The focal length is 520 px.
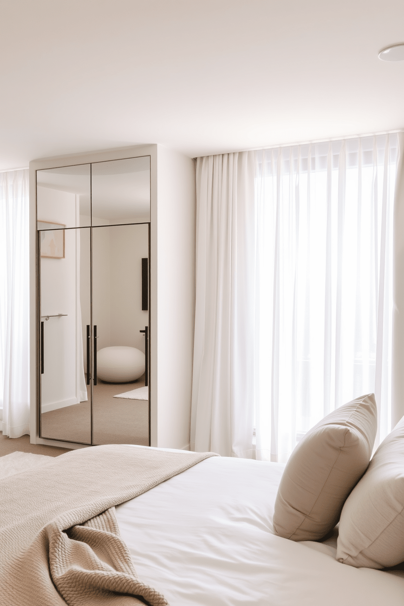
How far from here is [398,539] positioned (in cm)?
137

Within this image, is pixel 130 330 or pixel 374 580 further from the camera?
pixel 130 330

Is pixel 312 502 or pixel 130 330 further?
pixel 130 330

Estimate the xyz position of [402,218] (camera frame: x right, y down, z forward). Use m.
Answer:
(1.55, -0.66, 3.99)

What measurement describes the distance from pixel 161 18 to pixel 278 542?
218 centimetres

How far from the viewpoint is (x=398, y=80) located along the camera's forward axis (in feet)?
9.79

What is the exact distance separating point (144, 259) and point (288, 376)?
1578mm

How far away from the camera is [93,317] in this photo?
15.1 feet

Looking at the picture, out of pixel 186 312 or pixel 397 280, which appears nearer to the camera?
pixel 397 280

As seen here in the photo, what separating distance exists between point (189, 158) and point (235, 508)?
11.6 ft

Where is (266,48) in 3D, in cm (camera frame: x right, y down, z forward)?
(33, -128, 259)

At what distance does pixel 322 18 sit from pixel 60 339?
349 cm

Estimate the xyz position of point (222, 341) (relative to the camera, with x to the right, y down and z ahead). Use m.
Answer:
(0.18, 0.35, 4.59)

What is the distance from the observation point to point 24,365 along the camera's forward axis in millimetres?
5328

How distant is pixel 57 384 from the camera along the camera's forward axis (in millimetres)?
4785

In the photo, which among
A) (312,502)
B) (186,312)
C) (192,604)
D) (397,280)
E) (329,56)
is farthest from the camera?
(186,312)

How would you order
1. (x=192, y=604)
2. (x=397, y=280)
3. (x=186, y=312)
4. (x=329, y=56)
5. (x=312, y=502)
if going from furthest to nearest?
(x=186, y=312), (x=397, y=280), (x=329, y=56), (x=312, y=502), (x=192, y=604)

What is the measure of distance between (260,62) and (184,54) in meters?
0.41

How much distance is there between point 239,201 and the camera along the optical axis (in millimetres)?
4590

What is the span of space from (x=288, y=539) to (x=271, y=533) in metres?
0.07

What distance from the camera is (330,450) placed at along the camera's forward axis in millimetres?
1567

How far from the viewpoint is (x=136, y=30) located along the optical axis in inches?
95.3

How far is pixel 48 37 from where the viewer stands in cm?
249
